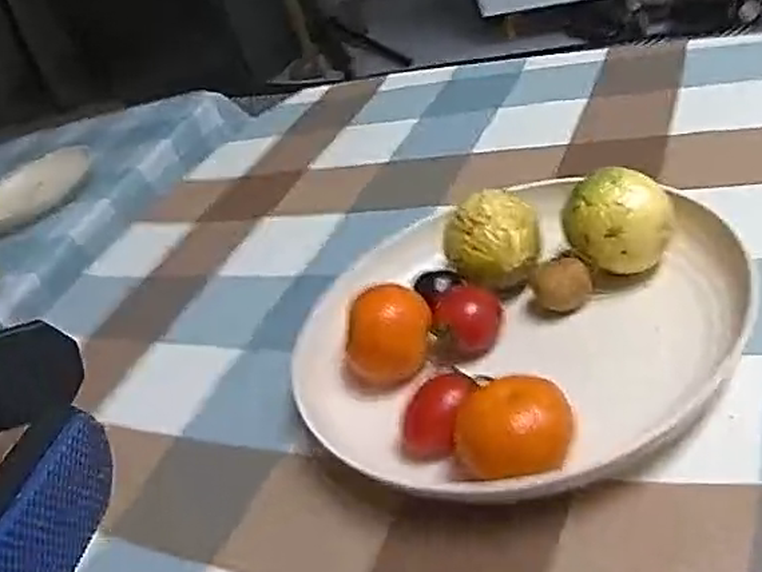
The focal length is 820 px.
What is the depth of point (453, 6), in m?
2.378
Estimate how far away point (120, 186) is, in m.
0.956
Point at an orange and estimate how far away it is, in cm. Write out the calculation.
Pixel: (510, 428)
Endpoints: (456, 427), (574, 427)
Size in pixels = 574 - 456 = 118 px
True size ~ 4.0 cm
Distance from the camera = focal length * true size / size in pixels = 820 * 4.0 / 118 = 27.8 cm
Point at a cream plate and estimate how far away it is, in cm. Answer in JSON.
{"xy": [19, 199], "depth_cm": 98.5}
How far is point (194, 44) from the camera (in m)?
2.253
